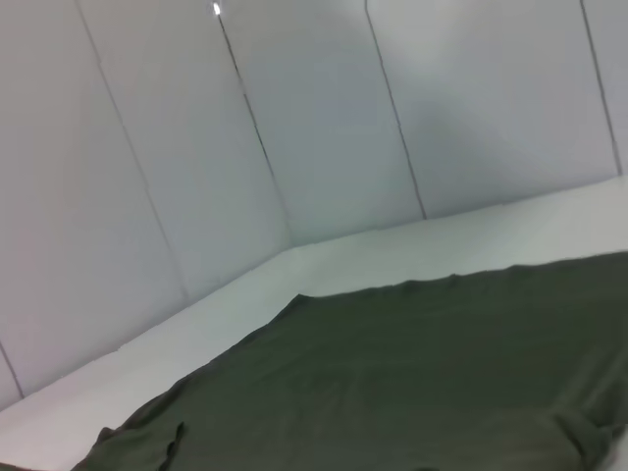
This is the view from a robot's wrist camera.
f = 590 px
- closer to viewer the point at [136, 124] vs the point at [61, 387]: point at [61, 387]
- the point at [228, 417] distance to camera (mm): 610
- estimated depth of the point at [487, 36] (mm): 1144
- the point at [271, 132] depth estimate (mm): 1500
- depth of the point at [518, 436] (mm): 408
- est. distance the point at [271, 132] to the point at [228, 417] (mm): 997
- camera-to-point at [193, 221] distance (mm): 1330
